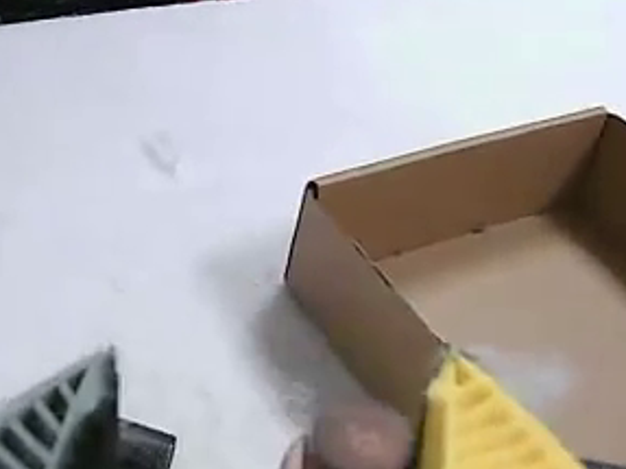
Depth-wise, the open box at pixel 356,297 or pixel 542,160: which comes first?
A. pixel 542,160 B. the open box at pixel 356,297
B
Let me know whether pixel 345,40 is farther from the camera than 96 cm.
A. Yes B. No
B
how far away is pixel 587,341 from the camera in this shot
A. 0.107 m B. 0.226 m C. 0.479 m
C
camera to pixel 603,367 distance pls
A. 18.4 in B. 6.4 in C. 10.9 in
A
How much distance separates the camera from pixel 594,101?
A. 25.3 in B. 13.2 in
A
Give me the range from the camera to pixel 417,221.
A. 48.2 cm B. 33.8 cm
A
